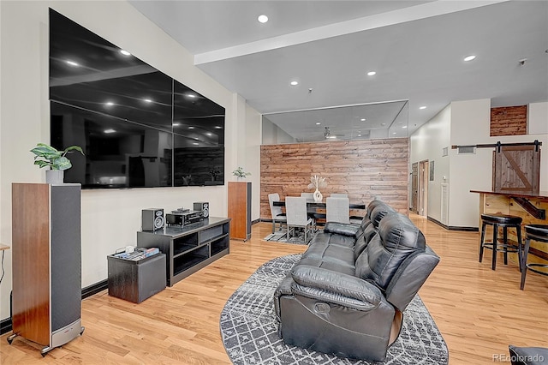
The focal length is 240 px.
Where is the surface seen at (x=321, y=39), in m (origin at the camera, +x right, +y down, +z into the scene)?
(0.68, -2.05, 3.43)

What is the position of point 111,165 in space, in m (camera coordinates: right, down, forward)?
(-1.79, -0.18, 2.62)

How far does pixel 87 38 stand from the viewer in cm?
238

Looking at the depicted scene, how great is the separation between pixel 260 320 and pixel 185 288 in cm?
111

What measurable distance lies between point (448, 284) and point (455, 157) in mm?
4421

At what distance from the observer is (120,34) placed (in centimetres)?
287

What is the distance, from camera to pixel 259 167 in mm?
7098

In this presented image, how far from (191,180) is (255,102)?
3.11 metres

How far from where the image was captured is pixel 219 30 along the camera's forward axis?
3502 mm

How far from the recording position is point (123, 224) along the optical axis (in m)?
2.93

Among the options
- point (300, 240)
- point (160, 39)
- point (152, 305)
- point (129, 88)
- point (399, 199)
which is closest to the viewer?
point (152, 305)

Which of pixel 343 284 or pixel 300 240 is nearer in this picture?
pixel 343 284

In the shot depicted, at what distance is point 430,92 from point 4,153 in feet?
22.7

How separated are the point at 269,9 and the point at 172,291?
3.63 m

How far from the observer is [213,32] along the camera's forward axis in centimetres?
358

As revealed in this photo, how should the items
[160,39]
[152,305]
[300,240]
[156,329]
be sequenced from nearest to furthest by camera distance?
[156,329] → [152,305] → [160,39] → [300,240]

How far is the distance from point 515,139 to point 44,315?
8.75 meters

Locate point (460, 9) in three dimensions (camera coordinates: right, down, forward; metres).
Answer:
(2.19, -2.03, 2.80)

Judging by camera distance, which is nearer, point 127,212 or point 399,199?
point 127,212

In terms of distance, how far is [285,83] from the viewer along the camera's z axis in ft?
16.2

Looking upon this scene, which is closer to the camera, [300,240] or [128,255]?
[128,255]

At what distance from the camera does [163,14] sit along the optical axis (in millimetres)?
3176

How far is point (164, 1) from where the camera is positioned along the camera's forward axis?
294cm
